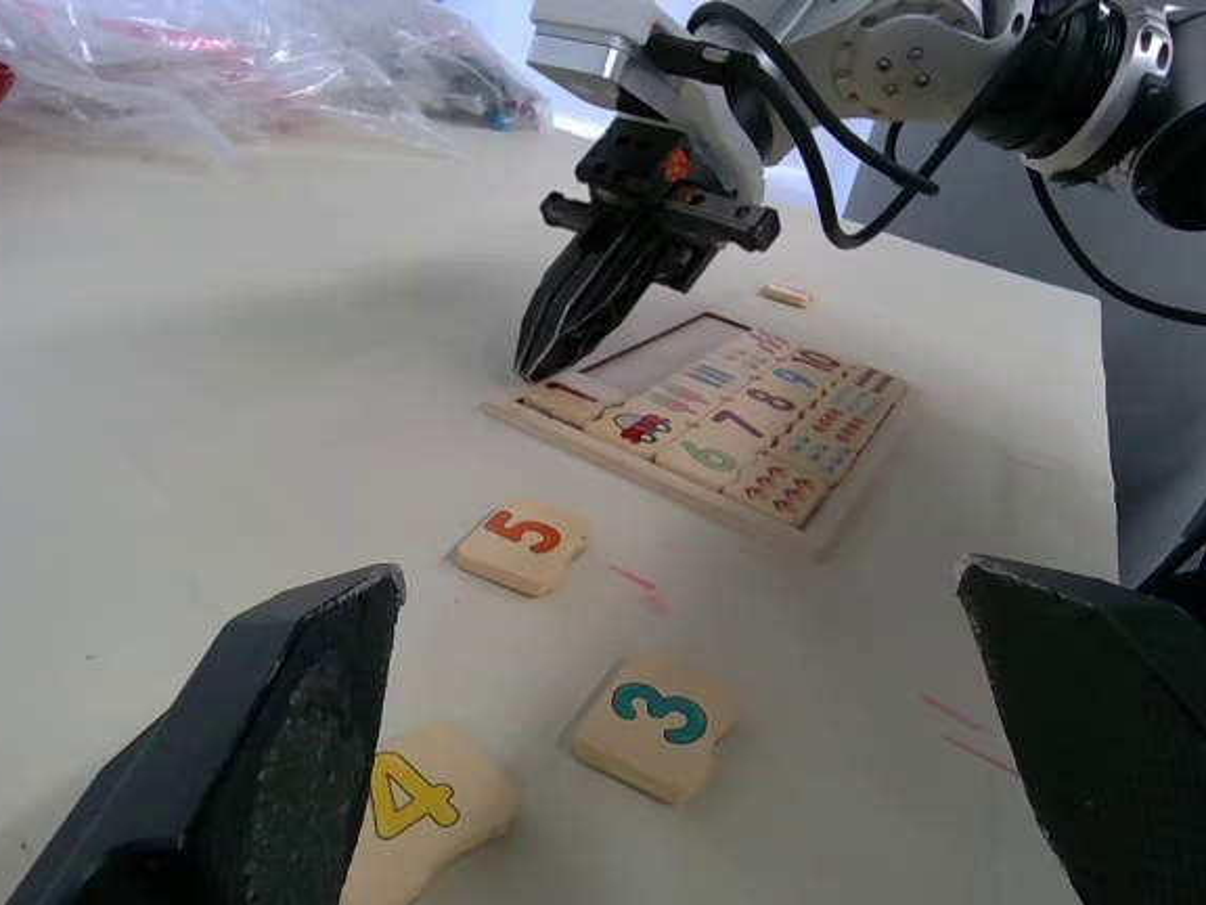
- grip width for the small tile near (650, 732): 2.7 cm.
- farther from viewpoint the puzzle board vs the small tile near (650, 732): The puzzle board.
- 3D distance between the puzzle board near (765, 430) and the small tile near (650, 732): 17.3 cm.
